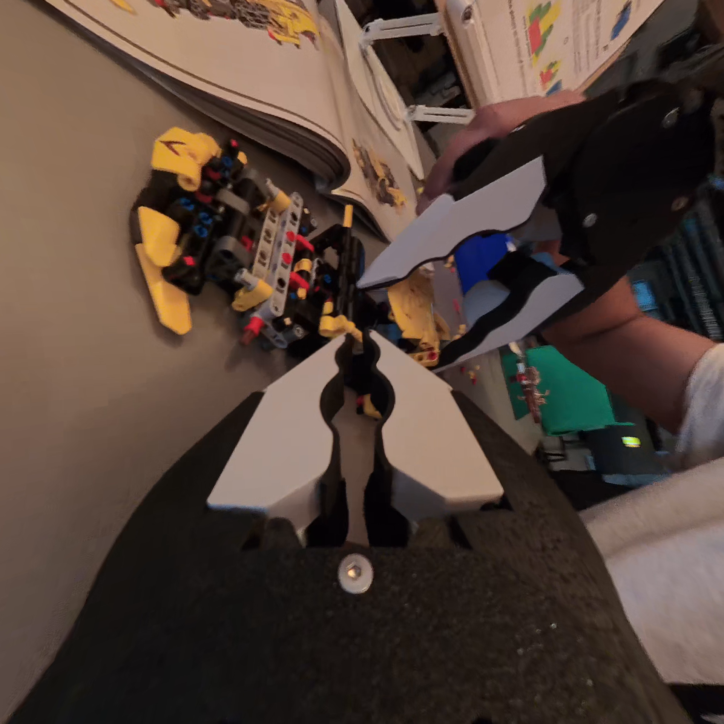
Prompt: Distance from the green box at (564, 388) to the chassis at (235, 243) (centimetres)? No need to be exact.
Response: ~152 centimetres

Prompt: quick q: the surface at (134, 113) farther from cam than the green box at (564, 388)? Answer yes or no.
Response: No

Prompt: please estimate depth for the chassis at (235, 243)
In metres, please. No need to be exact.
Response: Estimated at 0.13 metres.

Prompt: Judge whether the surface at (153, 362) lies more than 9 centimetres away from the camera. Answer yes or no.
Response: Yes

